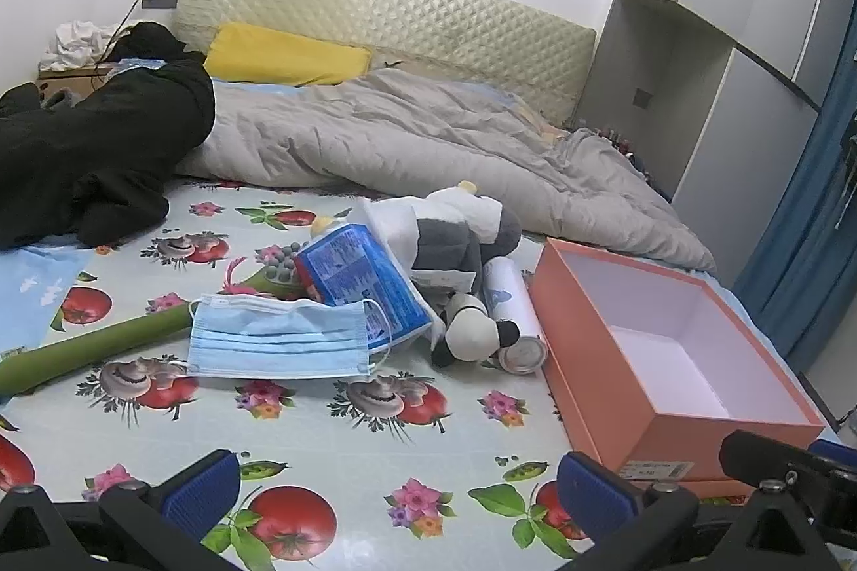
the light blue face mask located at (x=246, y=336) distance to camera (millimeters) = 482
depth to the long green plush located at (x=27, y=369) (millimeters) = 374
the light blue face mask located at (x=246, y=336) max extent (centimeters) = 18.2
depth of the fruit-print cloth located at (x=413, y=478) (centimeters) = 43.1
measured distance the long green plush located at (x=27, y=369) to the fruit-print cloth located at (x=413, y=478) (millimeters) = 389
